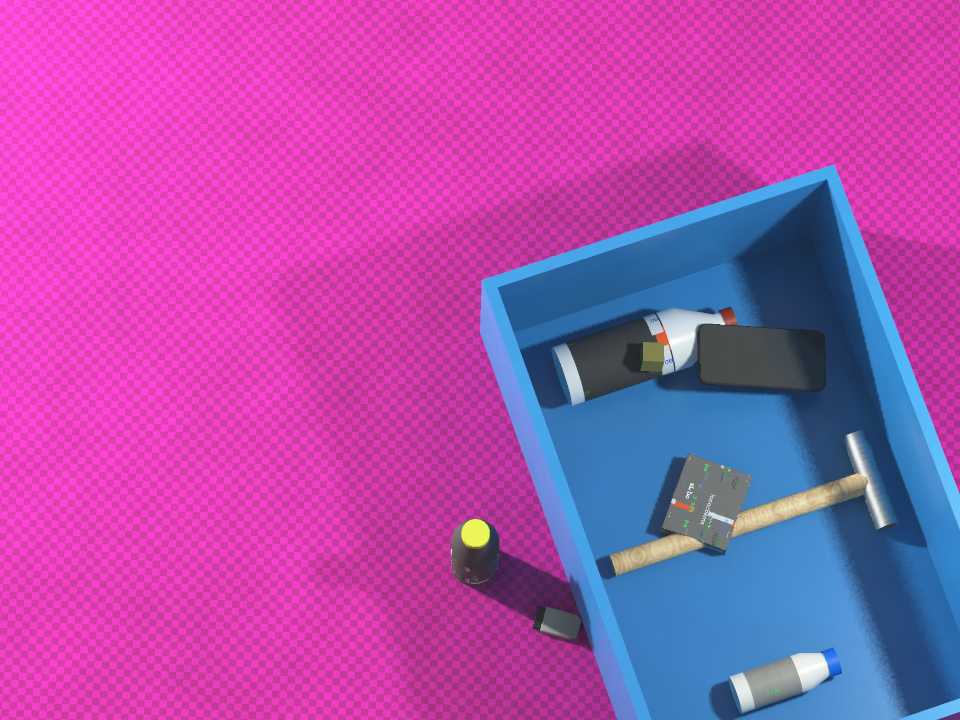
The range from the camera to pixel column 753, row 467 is 15.3 ft.
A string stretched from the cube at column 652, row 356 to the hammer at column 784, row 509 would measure 0.7 ft.
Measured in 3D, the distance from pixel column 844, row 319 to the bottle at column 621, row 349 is 0.9 ft.
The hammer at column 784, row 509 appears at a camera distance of 15.2 ft.
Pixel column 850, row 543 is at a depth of 15.3 ft.
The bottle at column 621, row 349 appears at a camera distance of 15.2 ft.
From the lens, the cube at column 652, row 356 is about 15.1 ft away.
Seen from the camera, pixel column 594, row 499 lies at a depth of 15.3 ft.
